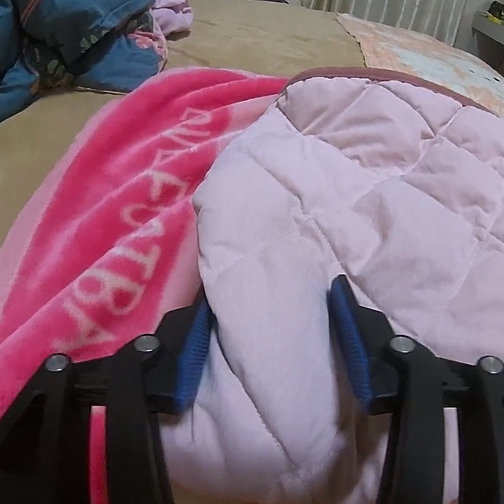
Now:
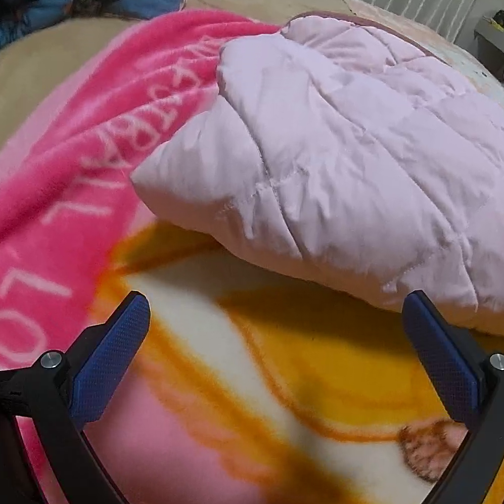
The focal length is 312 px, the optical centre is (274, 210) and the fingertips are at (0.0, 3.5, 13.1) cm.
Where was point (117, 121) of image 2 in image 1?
[84, 280]
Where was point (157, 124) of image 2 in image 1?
[138, 273]
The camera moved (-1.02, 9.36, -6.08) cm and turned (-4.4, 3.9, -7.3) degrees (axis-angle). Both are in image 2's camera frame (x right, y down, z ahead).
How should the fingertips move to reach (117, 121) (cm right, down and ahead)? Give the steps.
Match in image 1: (84, 280)
Lens distortion: too large to triangulate
Depth: about 23.5 cm
Right of the camera: about -13.5 cm
Down from the camera: about -7.7 cm
From the fingertips = (right, down, depth) - fingertips = (-13.5, -7.7, 23.5) - (0.0, 3.5, 13.1) = (-13.5, -11.2, 10.4) cm
Between the fingers? no
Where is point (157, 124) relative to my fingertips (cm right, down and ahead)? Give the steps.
Match in image 1: (138, 273)
Lens distortion: too large to triangulate
Depth: about 26.0 cm
Right of the camera: about -10.5 cm
Down from the camera: about -7.8 cm
From the fingertips = (right, down, depth) - fingertips = (-10.5, -7.8, 26.0) - (0.0, 3.5, 13.1) = (-10.5, -11.3, 12.9) cm
Between the fingers? no
